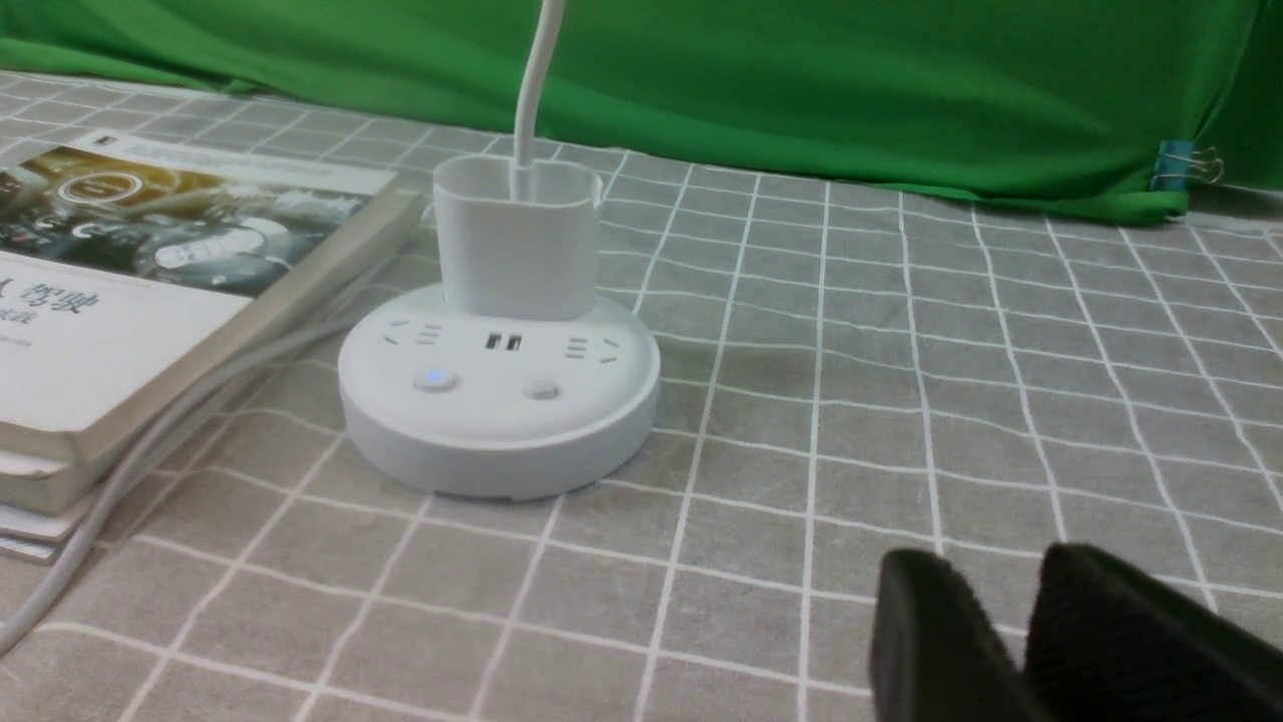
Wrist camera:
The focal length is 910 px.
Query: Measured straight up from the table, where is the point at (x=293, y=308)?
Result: 22 mm
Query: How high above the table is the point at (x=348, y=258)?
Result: 24 mm
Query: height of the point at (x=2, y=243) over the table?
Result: 36 mm
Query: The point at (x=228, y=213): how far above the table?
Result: 37 mm
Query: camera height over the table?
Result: 245 mm
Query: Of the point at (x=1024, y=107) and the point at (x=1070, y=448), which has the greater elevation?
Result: the point at (x=1024, y=107)
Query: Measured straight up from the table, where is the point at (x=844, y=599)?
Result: 0 mm
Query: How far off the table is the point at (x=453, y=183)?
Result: 81 mm
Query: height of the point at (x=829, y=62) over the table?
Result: 75 mm
